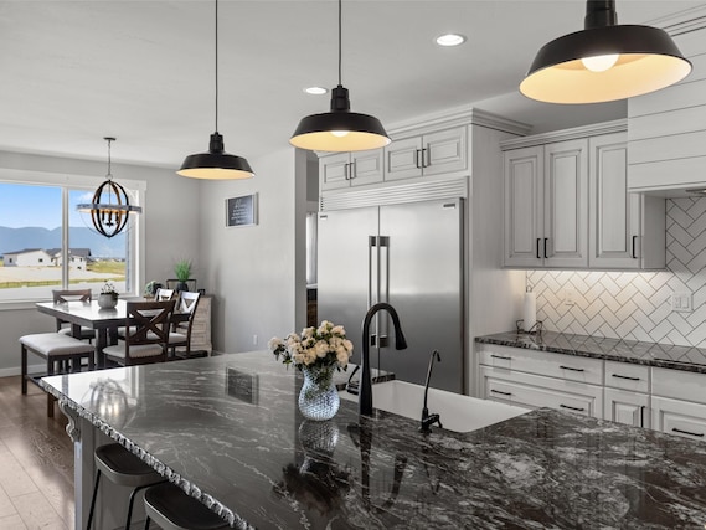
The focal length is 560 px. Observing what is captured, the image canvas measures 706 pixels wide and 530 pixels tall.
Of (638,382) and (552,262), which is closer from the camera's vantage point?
(638,382)

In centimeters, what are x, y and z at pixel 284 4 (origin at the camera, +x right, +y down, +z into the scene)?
(-32, -121, 261)

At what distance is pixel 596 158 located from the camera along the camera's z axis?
3294 mm

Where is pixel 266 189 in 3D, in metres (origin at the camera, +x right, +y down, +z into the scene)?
(-0.99, -0.87, 6.45)

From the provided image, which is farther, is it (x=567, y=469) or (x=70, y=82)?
(x=70, y=82)

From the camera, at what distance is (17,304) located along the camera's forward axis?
6451mm

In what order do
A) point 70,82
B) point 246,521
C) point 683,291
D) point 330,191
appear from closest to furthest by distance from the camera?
point 246,521 < point 683,291 < point 70,82 < point 330,191

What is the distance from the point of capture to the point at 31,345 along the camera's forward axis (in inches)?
210

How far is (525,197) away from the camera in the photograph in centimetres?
372

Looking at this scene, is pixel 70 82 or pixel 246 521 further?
pixel 70 82

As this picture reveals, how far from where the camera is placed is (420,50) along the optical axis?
10.2ft

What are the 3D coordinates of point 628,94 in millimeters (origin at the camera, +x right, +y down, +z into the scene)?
(756, -466, 1516)

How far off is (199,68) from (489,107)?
6.66 ft

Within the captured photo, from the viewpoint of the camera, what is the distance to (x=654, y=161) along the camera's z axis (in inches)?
108

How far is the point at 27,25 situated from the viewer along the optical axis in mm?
2897

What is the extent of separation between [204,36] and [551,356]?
2627mm

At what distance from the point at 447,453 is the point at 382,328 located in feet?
8.51

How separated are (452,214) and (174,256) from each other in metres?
4.96

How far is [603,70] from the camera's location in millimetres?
1376

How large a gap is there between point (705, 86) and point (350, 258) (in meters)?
2.60

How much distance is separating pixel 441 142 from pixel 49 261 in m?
5.16

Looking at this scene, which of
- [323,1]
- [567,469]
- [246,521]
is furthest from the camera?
[323,1]

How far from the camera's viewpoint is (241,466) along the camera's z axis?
1.42 metres
